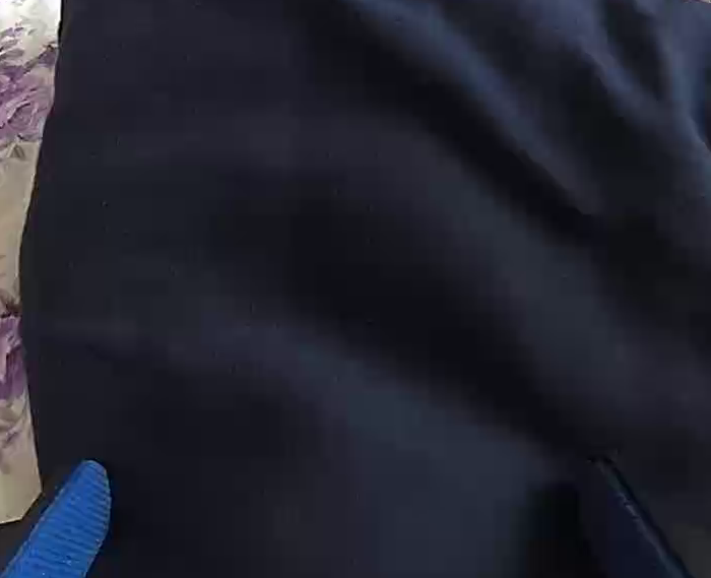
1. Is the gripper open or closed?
It's open
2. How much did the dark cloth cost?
I can't tell the cloth's price from a photo.
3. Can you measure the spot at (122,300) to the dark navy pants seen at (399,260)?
0.053 meters.
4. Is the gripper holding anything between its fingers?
Nothing that I can see
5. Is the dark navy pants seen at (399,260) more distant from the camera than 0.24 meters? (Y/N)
N.
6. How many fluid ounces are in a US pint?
16 fluid ounces
